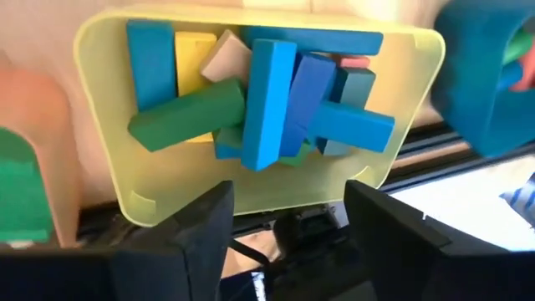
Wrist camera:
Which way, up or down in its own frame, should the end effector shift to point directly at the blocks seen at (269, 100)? Up
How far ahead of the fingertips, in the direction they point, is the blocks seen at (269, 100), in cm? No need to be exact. 4 centimeters
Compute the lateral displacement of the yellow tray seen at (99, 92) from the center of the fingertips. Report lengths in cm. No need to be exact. Left by 8 centimeters
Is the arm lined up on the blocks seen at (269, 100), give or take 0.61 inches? No
